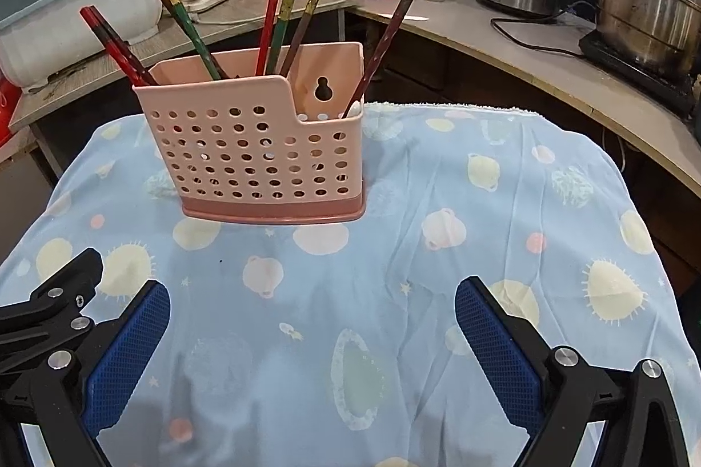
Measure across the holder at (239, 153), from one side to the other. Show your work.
Real size ≈ 16.2 cm
Edges: (246, 49), (257, 224)
Size in the image = √((257 - 246)² + (224 - 49)²) = 175 px
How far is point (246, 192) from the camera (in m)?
0.315
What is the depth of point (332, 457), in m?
0.179
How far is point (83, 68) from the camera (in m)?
0.599
